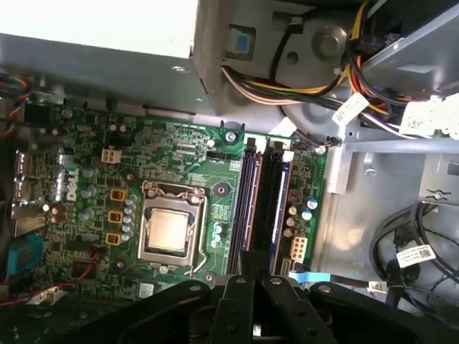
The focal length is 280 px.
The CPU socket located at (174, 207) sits 9 in from the camera.
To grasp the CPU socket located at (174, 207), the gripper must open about 2 in.
